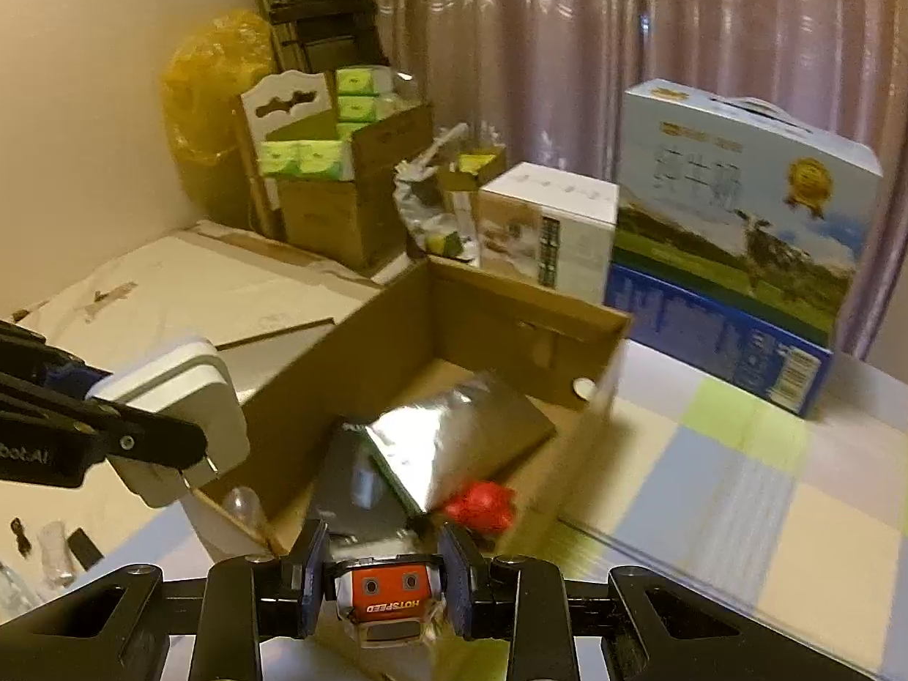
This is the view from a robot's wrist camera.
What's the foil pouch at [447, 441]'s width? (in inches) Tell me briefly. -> It measures about 3.1 inches.
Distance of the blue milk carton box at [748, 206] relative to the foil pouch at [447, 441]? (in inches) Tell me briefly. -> Roughly 14.7 inches in a straight line.
